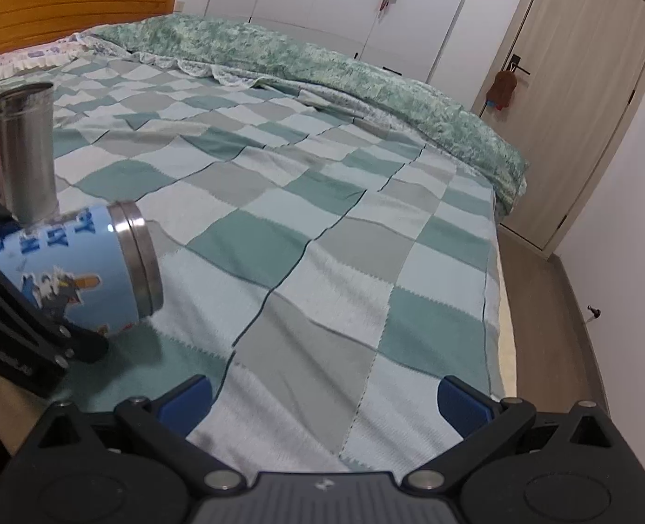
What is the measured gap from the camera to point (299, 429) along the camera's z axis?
0.636 ft

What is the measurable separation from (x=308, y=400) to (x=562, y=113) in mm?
2264

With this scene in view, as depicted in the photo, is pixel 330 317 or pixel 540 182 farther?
pixel 540 182

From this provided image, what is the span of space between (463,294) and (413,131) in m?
0.68

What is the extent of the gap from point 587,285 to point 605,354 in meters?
0.52

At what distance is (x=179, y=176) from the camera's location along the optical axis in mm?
430

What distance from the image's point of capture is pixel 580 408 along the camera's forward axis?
6.9 centimetres

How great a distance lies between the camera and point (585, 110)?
59.75 inches

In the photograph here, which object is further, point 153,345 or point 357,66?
point 357,66

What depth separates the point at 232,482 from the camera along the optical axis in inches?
2.05

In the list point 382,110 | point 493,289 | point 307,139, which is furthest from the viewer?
point 382,110

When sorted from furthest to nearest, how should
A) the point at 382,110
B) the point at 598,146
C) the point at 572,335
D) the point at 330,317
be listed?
the point at 598,146, the point at 572,335, the point at 382,110, the point at 330,317

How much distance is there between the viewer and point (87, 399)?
0.16 m

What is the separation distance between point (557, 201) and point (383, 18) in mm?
1599

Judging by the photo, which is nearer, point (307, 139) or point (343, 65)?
point (307, 139)

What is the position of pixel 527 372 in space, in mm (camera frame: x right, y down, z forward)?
(821, 422, 1161)

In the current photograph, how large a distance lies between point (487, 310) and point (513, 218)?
6.693ft

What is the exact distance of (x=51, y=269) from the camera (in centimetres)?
14.2

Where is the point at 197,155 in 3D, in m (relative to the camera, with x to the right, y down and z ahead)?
(-0.192, -0.167, 0.492)

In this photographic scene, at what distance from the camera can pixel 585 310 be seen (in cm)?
144.1

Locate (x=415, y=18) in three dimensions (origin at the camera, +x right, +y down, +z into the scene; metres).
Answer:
(0.551, -1.510, 1.681)

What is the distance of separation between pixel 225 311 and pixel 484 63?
214.8 cm

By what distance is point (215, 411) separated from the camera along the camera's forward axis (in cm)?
19.0
